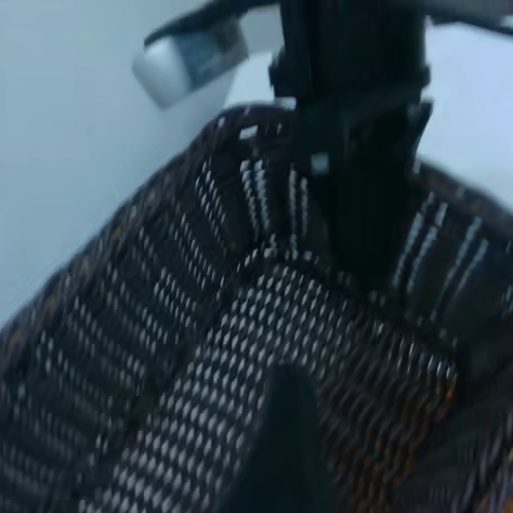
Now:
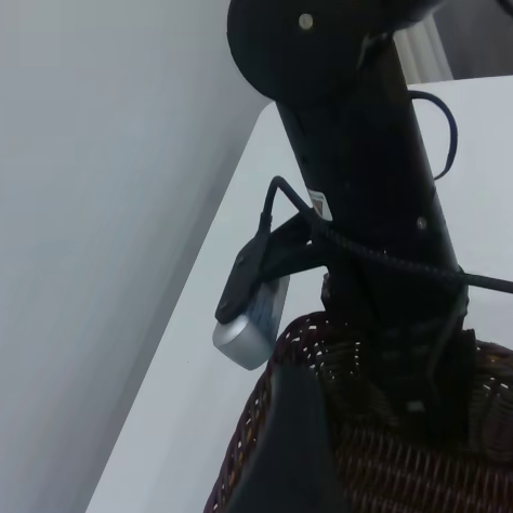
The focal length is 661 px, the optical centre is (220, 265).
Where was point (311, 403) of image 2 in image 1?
on the gripper
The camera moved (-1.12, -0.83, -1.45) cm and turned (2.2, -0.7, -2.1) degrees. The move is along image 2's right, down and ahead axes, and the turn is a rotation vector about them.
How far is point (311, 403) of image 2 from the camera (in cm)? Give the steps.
Match in image 1: it moves with the camera, so can't triangulate
Estimated depth ≈ 10.8 cm
